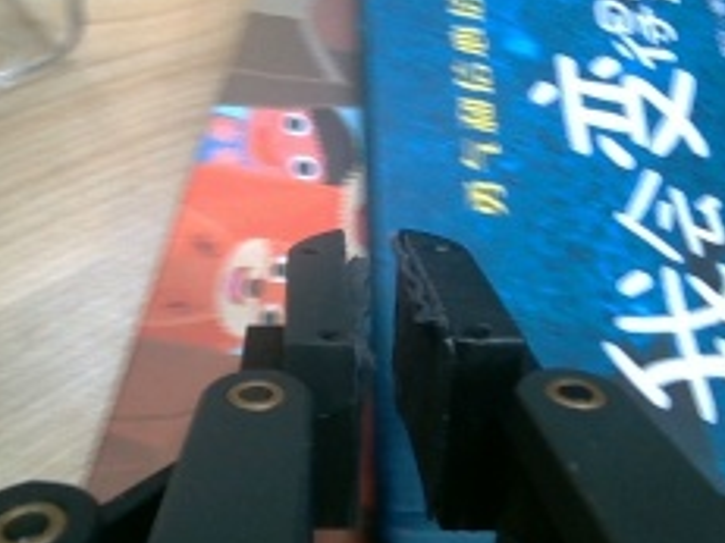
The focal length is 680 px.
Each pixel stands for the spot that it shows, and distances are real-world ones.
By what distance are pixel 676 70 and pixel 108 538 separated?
14.9 centimetres

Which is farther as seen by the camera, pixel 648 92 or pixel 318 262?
pixel 648 92

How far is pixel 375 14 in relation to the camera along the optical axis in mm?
137

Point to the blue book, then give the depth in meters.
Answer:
[657, 139], 0.142 meters

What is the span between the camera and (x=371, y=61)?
0.132 m

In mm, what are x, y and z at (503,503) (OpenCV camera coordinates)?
(16, 27, 80)

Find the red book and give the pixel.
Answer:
[249, 233]

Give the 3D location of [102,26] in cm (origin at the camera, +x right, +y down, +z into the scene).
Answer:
(-6.1, -5.7, 15.4)

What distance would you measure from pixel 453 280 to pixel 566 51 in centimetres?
8.2

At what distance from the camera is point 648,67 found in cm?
15.3

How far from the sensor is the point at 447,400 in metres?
0.076

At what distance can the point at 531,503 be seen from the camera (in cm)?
7.3

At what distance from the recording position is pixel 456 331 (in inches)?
2.99

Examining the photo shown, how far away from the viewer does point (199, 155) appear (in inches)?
5.00

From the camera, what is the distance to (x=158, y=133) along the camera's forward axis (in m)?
0.148

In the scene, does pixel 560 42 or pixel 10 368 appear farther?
pixel 560 42

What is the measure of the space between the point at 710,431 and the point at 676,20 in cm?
10.1

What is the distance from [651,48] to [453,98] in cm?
5.7

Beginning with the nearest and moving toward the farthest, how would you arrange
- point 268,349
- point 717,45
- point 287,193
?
1. point 268,349
2. point 287,193
3. point 717,45
